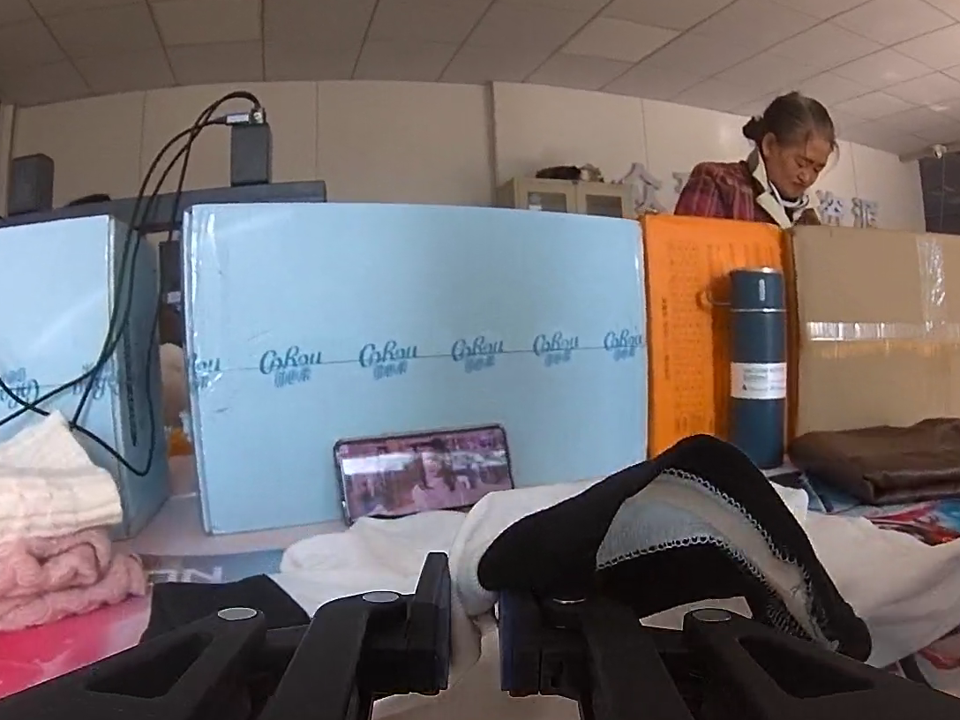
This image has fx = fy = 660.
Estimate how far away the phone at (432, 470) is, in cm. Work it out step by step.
Real span ≈ 16.2 cm
Opposite edges: (339, 483), (509, 461)
Apparent span = √((509 − 339)² + (483 − 461)²) = 171 px
Distance = focal length × real span / apparent span = 660 × 16.2 / 171 = 62.5 cm
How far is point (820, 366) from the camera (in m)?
0.743
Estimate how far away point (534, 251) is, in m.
0.648
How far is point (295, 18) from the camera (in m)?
3.074
